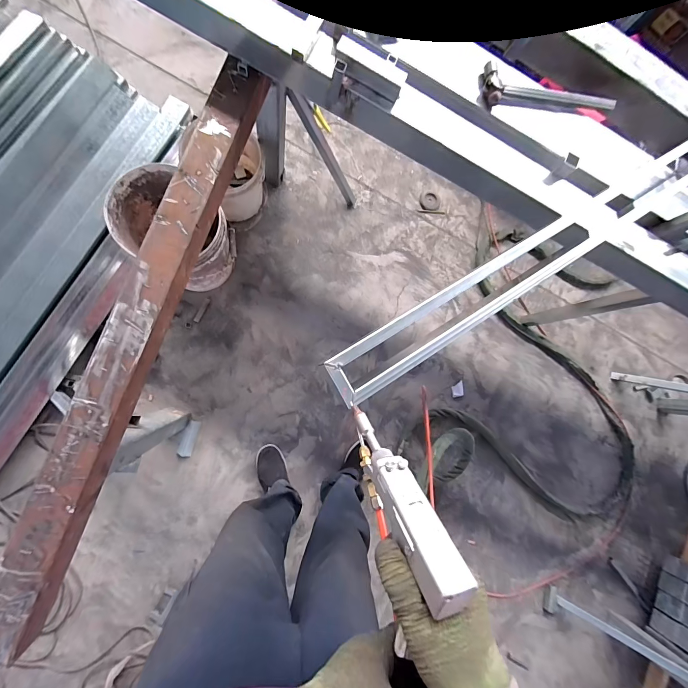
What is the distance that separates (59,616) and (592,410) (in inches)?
89.35

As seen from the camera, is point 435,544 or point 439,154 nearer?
point 435,544

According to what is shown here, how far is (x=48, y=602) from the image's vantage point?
1.910 feet

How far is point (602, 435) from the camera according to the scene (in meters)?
1.551

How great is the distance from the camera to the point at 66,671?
1.082 meters

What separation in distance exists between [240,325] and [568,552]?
5.840 ft

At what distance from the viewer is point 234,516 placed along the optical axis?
792 millimetres

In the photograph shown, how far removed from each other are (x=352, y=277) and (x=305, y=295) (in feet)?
0.683

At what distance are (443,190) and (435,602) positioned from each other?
4.989 feet

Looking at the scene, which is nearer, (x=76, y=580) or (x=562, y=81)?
(x=562, y=81)

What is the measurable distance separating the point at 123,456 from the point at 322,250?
97.4 cm

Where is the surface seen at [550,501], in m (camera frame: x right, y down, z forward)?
(0.953, 0.724, 1.489)

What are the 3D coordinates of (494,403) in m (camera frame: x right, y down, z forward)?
(0.681, 0.271, 1.465)

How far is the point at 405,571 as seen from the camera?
0.288 meters

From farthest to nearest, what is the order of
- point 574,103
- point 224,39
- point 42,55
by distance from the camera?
point 42,55 → point 574,103 → point 224,39

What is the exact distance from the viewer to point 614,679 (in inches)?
56.76

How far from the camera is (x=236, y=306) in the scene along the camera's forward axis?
1.277m

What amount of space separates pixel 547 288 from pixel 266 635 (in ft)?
5.328

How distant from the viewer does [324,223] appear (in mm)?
1333

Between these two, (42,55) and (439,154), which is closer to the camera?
(439,154)

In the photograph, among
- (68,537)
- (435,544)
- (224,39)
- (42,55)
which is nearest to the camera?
(435,544)

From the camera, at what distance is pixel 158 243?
0.637 meters

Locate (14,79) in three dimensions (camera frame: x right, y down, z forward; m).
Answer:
(-1.038, -0.832, 1.017)
